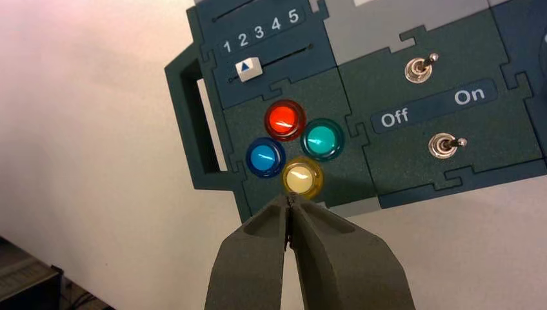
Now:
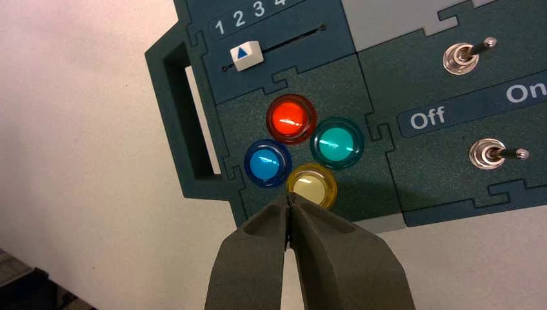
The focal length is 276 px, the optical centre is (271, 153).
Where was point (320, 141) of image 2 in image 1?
[308, 138]
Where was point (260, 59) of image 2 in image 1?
[260, 72]
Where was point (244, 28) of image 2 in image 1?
[247, 47]
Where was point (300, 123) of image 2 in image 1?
[292, 123]
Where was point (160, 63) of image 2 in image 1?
[177, 76]
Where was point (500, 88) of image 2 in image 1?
[449, 93]
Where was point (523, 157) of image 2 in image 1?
[462, 144]
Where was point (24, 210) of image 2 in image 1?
[44, 211]
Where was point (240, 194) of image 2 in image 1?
[243, 184]
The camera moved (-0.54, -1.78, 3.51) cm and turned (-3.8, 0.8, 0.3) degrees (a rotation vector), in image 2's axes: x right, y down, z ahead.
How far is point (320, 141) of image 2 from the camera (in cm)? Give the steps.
In image 1: (308, 138)
Lens distortion: small
Corrected for the turn = (308, 138) rotated by (3.8, -0.8, -0.3) degrees = (304, 119)
Shift in y = 119 - 141 = -22 px
Pixels from centre = 119 - 153 = -34 px
Depth = (focal length * move down - pixels from centre * move ahead) / shift = (276 * (-1.78) - (-34) * 3.51) / (-22) = (-491.28 - (-119.34)) / (-22) = -371.94 / (-22) = 16.9 cm
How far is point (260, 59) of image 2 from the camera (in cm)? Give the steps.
In image 1: (260, 72)
Lens distortion: small
Corrected for the turn = (260, 72) rotated by (3.8, -0.8, -0.3) degrees = (255, 52)
Shift in y = 52 - 59 = -7 px, too small to triangulate
Depth: about 17.5 cm
